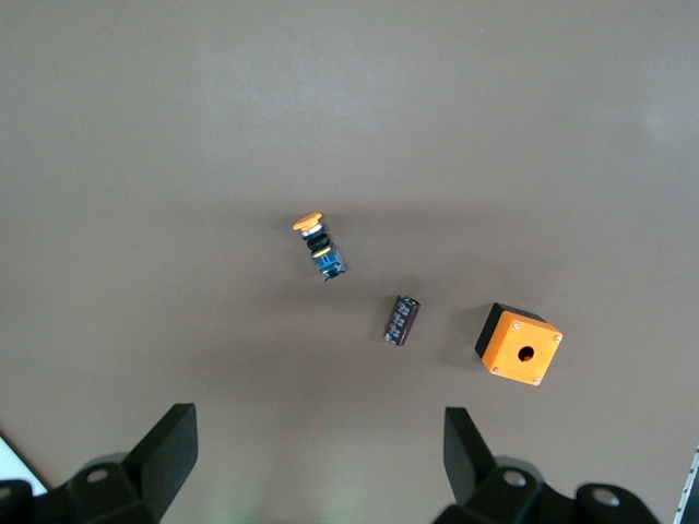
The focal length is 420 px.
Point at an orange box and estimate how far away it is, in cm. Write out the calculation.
Pixel: (519, 344)
Endpoints: (504, 376), (530, 315)
Size in pixels = sqrt((530 - 504)^2 + (376 - 315)^2) = 66 px
True size: about 8.5 cm
Depth = focal length * true size / size in pixels = 420 * 8.5 / 66 = 54.1 cm
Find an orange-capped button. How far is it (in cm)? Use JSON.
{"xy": [321, 248], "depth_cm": 51.6}
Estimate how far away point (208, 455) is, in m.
0.619
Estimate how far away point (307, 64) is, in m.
0.487
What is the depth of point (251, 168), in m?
0.515
